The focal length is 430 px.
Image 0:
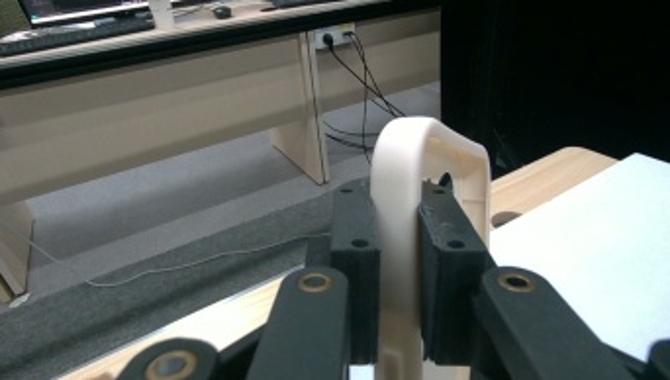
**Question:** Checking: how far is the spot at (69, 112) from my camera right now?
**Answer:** 4.5 feet

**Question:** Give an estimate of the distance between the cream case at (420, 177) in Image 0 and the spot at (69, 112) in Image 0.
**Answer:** 5.1 feet

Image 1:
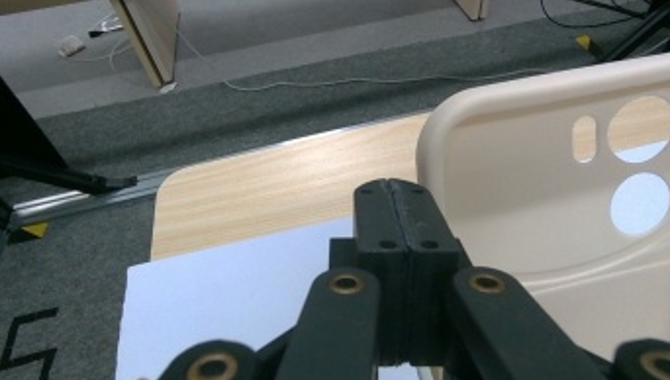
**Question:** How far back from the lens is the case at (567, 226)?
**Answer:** 0.4 feet

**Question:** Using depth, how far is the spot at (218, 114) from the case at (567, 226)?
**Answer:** 4.7 feet

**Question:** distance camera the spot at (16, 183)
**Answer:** 4.2 feet

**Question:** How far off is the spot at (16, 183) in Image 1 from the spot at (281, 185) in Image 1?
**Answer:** 4.3 feet

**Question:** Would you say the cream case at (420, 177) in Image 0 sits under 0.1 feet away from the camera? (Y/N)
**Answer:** N

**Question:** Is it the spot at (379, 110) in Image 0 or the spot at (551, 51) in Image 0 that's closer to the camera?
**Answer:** the spot at (551, 51) in Image 0

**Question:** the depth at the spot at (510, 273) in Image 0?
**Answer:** 0.2 feet

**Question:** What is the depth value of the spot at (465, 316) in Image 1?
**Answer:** 0.2 feet

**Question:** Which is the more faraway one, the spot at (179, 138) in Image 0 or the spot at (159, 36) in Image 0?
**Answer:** the spot at (179, 138) in Image 0

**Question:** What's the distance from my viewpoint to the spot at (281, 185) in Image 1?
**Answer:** 1.0 feet

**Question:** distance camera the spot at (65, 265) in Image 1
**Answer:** 3.7 feet

